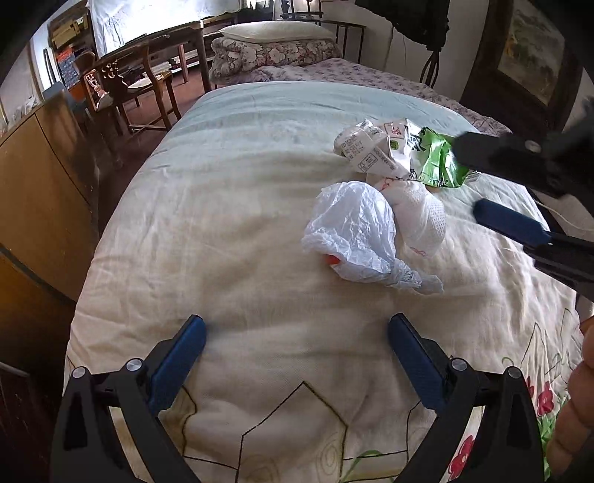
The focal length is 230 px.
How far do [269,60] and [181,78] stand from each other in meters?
1.950

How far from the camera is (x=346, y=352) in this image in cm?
9.8

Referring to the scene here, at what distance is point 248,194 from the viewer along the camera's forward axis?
149 mm

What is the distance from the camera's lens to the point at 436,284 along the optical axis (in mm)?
116

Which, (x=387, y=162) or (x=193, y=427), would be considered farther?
(x=387, y=162)

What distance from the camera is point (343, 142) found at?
5.52 inches

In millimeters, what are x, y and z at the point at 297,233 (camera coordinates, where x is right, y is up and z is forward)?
(0, 11, 132)

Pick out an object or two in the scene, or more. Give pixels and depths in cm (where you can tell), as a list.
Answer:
- white mesh wrapper (420, 216)
- chair (123, 86)
- wooden cabinet (41, 193)
- bed (241, 186): 15.4 cm
- knotted clear plastic bag (356, 234)

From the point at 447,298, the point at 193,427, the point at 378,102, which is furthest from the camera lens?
the point at 378,102

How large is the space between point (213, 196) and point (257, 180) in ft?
0.111

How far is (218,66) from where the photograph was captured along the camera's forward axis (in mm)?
993

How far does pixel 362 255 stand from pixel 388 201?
4.8cm

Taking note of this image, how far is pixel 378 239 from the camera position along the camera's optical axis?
0.107m

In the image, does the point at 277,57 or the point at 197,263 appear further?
the point at 277,57

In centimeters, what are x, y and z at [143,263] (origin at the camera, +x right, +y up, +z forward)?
(-9.7, -0.7, 12.0)

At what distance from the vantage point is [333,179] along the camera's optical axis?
0.521 ft

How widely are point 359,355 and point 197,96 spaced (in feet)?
7.167

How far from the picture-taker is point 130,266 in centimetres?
11.9
